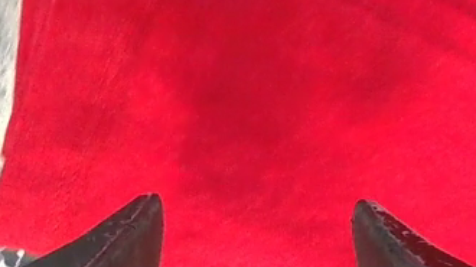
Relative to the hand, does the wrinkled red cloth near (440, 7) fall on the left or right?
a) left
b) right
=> b
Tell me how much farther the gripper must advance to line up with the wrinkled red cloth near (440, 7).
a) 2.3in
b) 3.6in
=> a
